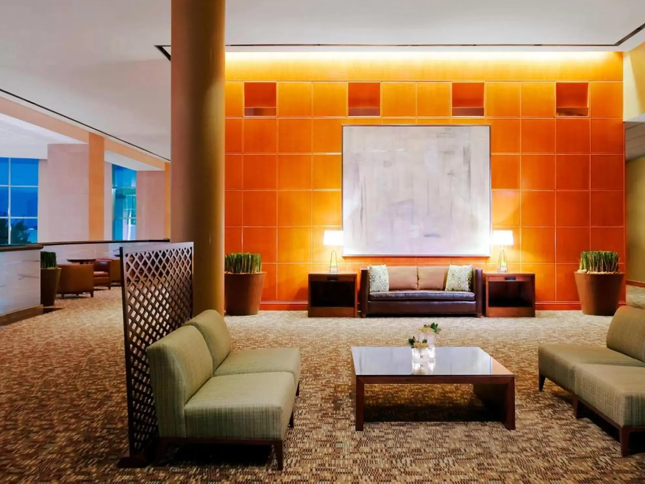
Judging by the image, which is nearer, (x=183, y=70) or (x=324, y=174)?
(x=183, y=70)

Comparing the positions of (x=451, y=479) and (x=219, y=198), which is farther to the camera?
(x=219, y=198)

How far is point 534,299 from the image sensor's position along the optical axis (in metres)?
8.26

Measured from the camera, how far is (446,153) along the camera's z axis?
8.59 m

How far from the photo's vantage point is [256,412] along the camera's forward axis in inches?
120

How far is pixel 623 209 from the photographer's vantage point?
869 centimetres

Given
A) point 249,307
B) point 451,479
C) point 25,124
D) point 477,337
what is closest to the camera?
point 451,479

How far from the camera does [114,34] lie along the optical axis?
286 inches

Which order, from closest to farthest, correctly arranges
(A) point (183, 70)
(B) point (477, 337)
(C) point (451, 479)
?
(C) point (451, 479)
(A) point (183, 70)
(B) point (477, 337)

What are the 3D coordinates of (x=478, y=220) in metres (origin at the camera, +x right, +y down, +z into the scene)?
(2.49, -0.35, 8.61)

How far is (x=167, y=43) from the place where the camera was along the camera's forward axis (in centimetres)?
766

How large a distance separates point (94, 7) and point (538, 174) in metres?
6.82

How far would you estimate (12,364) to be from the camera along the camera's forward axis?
5458mm

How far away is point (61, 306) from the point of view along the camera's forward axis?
9.51 metres

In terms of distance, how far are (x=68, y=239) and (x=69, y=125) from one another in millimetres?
3152

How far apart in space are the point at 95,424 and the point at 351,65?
6615 millimetres

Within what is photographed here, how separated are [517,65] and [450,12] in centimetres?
242

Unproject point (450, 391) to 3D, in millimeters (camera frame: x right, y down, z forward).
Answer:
(1078, 1247, 4587)

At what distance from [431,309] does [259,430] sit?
5428 millimetres

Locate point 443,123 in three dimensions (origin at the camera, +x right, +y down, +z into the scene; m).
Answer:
(1.95, -1.91, 8.61)

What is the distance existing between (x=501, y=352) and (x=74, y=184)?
12.7 meters

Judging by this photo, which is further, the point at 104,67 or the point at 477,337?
the point at 104,67

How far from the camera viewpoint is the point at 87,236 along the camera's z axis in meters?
14.8
